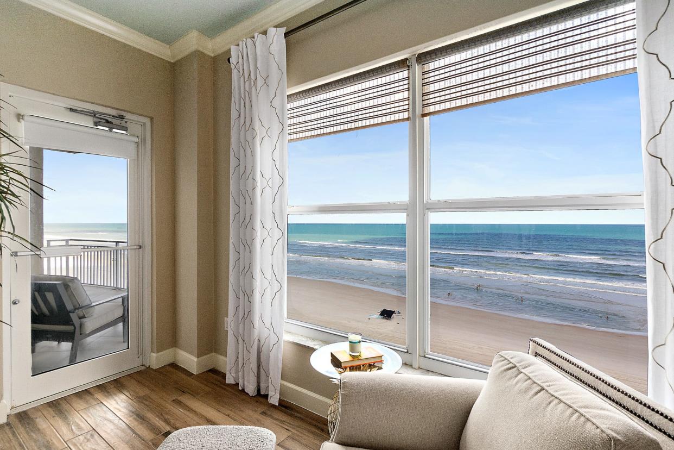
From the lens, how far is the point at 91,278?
254 cm

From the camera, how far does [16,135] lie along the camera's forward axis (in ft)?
7.06

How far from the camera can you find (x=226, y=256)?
2.76 meters

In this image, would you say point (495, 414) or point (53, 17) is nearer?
point (495, 414)

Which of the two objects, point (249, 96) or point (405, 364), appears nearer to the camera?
point (405, 364)

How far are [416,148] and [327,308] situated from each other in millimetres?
1286

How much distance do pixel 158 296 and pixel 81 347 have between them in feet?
1.96

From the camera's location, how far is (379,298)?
222cm

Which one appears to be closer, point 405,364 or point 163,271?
point 405,364

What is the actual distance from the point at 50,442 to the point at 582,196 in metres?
3.03

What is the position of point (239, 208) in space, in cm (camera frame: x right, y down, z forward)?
(-73, -12, 251)

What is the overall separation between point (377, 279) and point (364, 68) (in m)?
1.33

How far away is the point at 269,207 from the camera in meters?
2.32

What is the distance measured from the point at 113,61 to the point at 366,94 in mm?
1998

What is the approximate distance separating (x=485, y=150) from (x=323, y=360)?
1.38m

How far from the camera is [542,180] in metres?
1.59

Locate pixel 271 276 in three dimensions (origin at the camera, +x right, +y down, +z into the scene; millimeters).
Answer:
(-451, 354, 2295)

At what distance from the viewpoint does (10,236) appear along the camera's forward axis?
2.15 m

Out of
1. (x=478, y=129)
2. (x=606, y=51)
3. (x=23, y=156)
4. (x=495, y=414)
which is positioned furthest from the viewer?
(x=23, y=156)

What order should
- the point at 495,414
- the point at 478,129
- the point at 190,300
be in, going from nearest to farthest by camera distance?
1. the point at 495,414
2. the point at 478,129
3. the point at 190,300

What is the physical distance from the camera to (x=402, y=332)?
6.69 feet

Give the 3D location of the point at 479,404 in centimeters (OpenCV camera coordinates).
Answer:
(47, 59, 111)

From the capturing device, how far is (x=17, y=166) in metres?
2.17
